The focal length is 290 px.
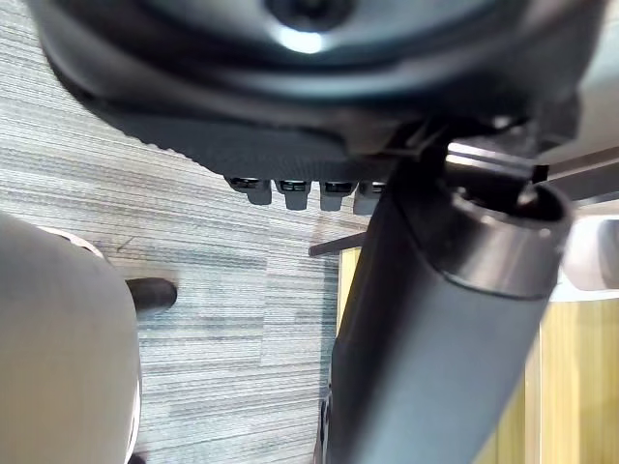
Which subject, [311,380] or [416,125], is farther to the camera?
[311,380]

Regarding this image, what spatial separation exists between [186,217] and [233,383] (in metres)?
0.339

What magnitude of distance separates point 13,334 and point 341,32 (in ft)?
0.617

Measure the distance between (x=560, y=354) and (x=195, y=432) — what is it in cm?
58.8

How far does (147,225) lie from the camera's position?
52.1 cm

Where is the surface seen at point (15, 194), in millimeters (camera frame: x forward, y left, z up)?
(439, 471, 81)

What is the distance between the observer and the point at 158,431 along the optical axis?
0.510m

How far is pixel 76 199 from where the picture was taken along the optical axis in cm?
47.5

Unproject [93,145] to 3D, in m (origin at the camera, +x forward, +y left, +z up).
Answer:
(0.490, 0.386, 0.173)

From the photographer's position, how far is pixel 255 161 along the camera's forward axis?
65 mm

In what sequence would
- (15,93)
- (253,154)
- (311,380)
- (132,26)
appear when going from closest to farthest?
1. (132,26)
2. (253,154)
3. (15,93)
4. (311,380)

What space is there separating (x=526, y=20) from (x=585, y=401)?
0.429 m

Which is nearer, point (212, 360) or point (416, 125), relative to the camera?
point (416, 125)

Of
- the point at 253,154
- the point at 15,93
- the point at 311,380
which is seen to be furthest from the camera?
the point at 311,380

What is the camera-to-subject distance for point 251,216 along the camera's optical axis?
612mm

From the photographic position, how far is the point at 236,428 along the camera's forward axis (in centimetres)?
57.2

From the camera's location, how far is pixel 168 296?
514 millimetres

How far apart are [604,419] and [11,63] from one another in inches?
38.47

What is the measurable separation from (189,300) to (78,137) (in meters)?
0.330

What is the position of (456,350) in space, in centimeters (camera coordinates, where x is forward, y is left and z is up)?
(4.2, -2.0, -1.5)

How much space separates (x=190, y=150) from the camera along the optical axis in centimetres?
6.1

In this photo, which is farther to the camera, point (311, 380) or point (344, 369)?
point (311, 380)

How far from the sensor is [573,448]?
290 millimetres
